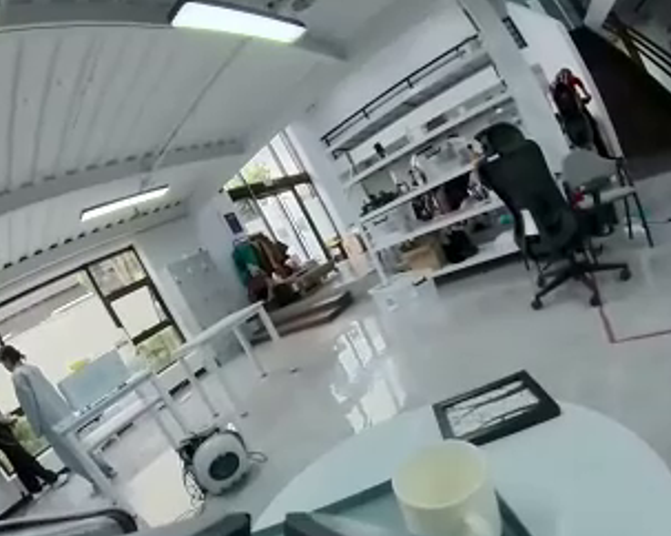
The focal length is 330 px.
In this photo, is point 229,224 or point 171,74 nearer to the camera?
point 171,74

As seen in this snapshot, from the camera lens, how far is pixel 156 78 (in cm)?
254.8

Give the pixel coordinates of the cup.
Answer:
(448, 497)

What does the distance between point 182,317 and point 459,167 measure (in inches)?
168.54

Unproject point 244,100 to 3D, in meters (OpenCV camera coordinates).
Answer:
(-0.985, -2.011, 3.824)

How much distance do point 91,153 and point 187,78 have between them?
1.199 meters

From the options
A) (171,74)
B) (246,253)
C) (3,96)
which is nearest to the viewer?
(3,96)

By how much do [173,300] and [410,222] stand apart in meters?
3.627

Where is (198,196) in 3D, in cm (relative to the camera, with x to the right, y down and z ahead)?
(-222.1, -127.3, 534.9)

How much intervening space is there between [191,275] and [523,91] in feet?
15.956

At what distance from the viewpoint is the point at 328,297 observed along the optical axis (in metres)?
4.844

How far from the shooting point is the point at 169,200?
510.7 cm

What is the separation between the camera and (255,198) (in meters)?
5.862

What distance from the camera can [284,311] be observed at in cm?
509.0

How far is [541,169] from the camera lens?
180.3 cm

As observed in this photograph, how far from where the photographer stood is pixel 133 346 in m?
4.361

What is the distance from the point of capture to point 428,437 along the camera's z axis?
1.473 ft

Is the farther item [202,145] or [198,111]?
[202,145]
